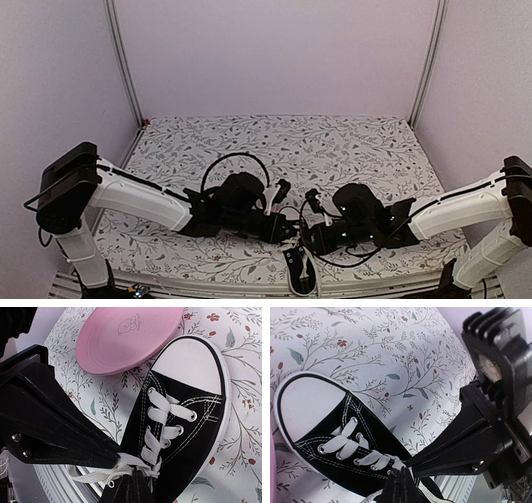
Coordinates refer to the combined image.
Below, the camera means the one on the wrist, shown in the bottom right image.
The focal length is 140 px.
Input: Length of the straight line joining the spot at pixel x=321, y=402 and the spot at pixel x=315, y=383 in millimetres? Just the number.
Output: 19
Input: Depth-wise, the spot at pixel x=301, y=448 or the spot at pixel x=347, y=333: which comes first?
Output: spot at pixel x=301, y=448
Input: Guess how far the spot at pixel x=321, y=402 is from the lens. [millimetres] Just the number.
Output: 109
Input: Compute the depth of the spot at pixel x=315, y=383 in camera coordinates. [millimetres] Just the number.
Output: 109
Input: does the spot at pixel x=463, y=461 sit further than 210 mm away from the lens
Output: no
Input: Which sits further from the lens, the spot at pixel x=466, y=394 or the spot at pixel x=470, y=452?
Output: spot at pixel x=466, y=394
